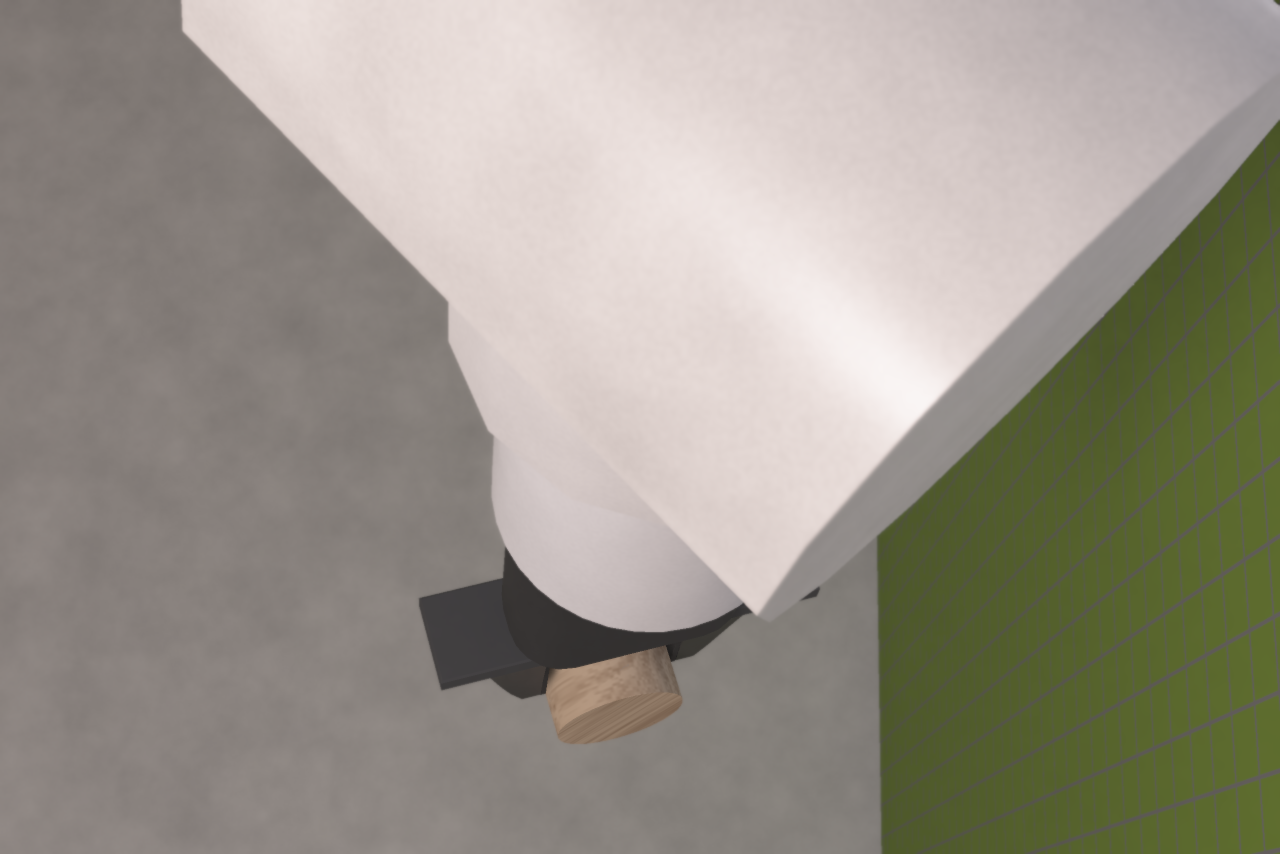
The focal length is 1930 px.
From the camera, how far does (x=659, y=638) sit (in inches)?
17.55

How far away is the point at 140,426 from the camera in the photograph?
1632mm

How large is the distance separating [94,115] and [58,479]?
33.4 centimetres

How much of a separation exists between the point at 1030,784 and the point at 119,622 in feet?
2.807

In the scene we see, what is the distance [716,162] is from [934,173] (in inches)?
0.99

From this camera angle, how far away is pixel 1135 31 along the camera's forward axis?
22.2 cm

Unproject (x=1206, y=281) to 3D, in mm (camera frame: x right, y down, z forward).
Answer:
(213, -55, 727)

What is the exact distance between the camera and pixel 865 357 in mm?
218

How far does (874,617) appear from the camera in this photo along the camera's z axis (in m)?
1.597

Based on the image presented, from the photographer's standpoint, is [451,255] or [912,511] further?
[912,511]

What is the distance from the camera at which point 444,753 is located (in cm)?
155.9

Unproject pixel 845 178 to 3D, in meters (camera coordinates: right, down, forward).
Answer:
(0.023, -0.028, 0.218)

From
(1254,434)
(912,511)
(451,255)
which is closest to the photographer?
(451,255)

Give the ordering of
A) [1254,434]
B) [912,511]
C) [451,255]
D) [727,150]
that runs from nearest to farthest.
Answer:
[727,150], [451,255], [1254,434], [912,511]

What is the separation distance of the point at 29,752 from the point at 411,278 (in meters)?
0.503

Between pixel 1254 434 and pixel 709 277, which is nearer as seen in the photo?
pixel 709 277

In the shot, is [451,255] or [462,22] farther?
[451,255]

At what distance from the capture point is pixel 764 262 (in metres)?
0.221

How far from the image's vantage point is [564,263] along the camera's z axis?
0.237 meters

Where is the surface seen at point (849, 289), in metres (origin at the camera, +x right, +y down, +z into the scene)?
(0.024, -0.016, 0.219)

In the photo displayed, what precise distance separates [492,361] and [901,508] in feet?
0.223

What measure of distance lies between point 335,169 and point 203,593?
4.513 ft

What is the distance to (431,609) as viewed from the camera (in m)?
0.451
